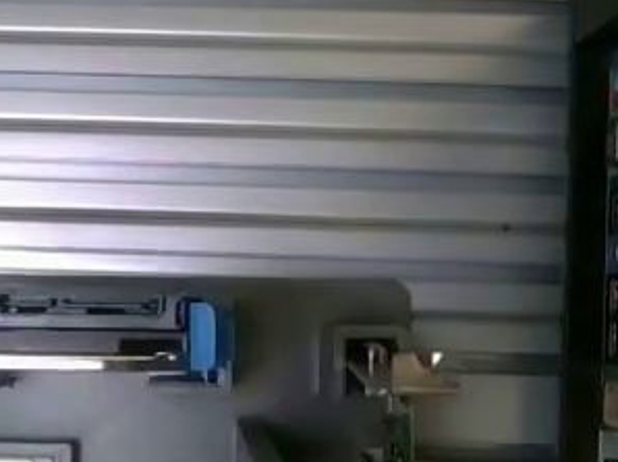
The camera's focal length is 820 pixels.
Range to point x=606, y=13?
0.34 m
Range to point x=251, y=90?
0.37 m
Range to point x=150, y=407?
0.34 m
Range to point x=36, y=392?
0.33 m
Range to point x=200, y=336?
0.19 m
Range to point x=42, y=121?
0.36 m
